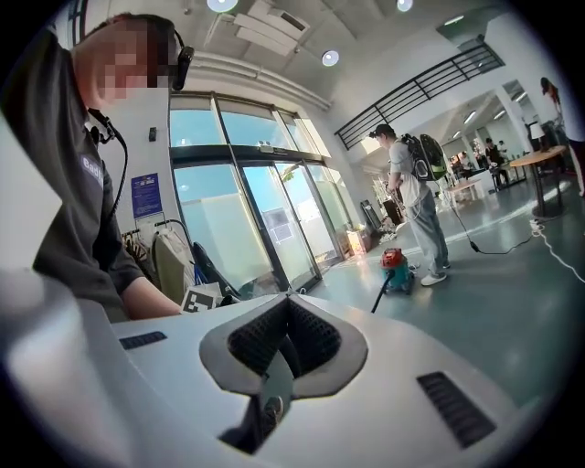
Prompt: Is pixel (344,214) in excess of 600 centimetres from the lens? Write 1 for yes and 0 for no.
Response: 0

Prompt: Could you estimate how far pixel (219,111) is from the camera? In cm, please.
Response: I'd estimate 212 centimetres.

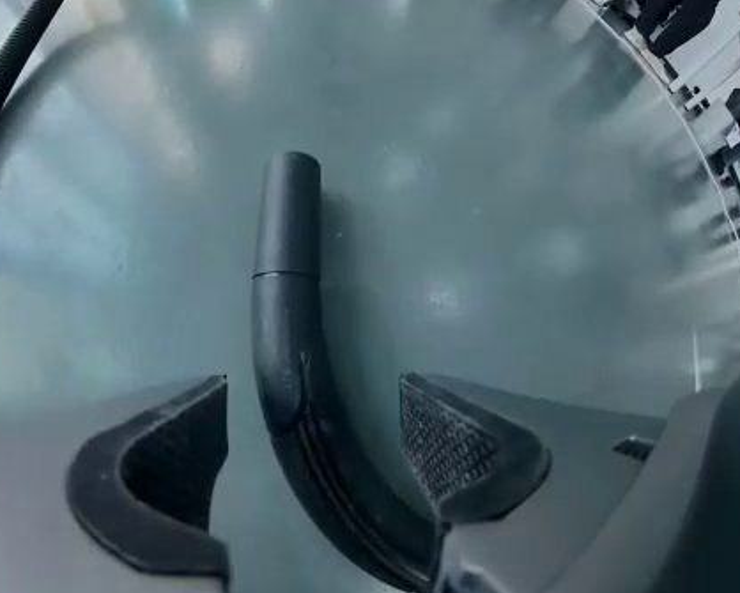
Prompt: Is pixel (117,315) in excess of 9.7 centimetres from the lens? Write 1 for yes and 0 for no.
Response: 1

Prompt: Could you estimate how far pixel (367,71) is from the camera? In cm, please.
Response: I'd estimate 25 centimetres.

